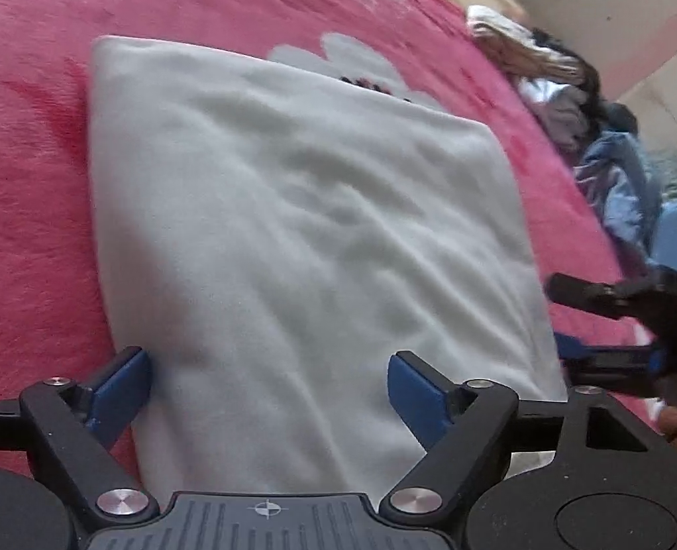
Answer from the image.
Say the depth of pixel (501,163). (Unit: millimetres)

The camera is 330 mm from pixel (501,163).

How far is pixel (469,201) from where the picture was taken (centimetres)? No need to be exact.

I'd estimate 29 cm.

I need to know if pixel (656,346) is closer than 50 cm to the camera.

Yes

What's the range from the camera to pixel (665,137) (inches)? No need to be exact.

Looks like 48 in.

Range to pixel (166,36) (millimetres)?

Roughly 253 mm from the viewpoint.

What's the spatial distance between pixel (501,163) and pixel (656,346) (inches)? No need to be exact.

My estimate is 7 in.

